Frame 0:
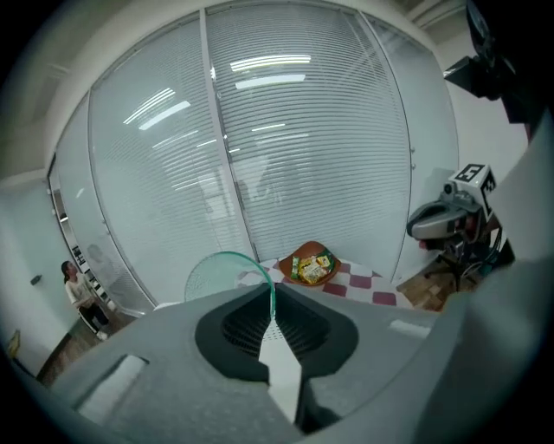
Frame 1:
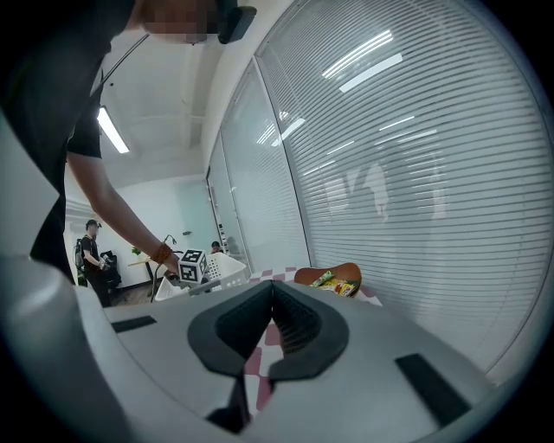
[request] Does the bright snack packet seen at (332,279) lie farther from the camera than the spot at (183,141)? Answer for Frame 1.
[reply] No
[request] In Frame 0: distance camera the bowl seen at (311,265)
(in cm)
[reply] 51.5 cm
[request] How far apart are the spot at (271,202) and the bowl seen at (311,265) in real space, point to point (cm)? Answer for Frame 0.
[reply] 34.6 cm
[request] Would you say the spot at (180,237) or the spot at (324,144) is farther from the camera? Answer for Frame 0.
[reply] The spot at (180,237)
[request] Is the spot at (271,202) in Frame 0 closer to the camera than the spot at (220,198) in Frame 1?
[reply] Yes
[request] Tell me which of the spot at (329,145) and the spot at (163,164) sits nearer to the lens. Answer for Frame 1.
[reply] The spot at (329,145)
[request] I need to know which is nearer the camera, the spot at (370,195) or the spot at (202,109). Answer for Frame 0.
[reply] The spot at (202,109)
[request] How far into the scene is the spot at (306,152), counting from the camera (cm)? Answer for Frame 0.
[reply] 56.5 cm
